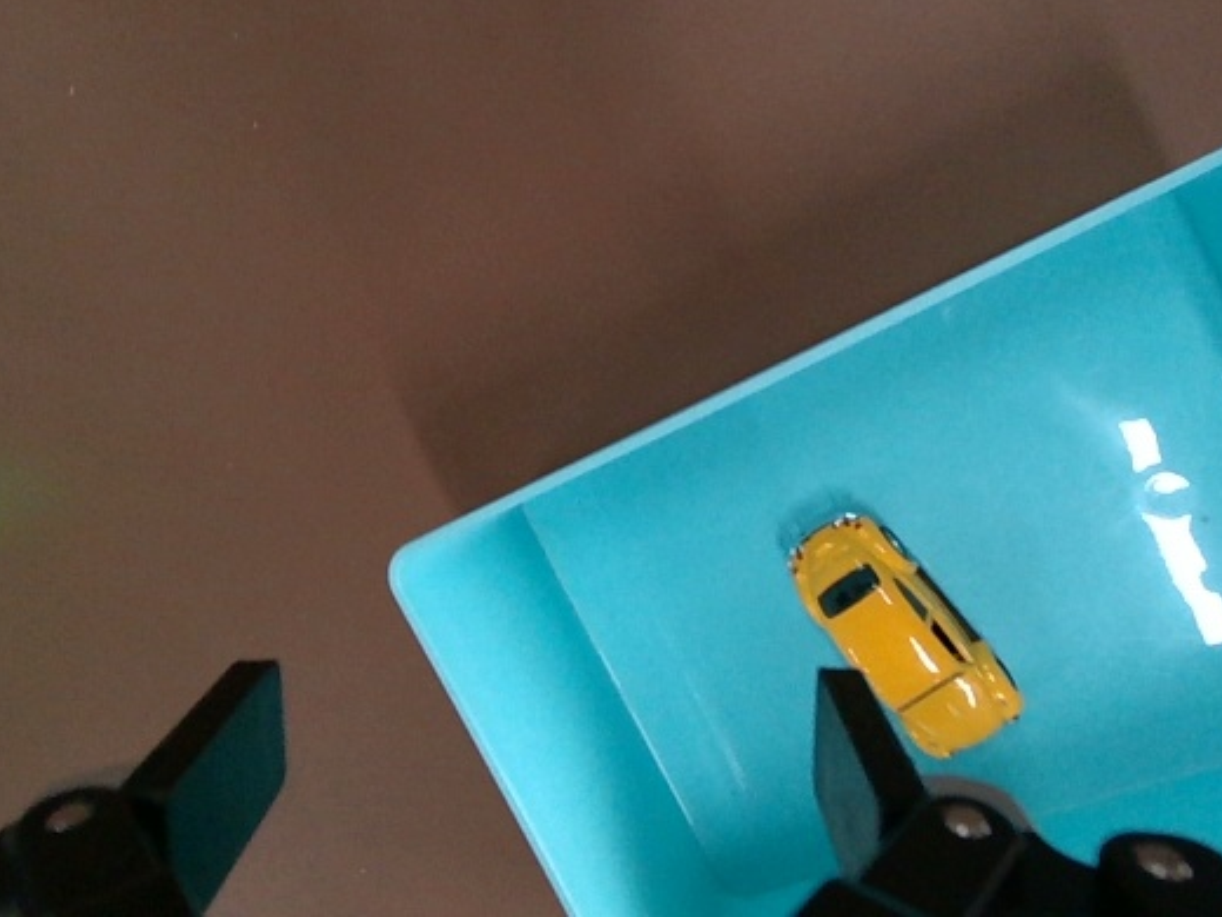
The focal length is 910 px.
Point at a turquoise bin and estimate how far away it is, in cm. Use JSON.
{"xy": [1105, 429], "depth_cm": 35.0}
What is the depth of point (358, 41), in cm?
41.1
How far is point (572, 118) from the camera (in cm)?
39.0
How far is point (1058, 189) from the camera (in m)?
0.34
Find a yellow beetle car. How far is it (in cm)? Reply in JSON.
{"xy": [863, 588], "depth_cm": 35.9}
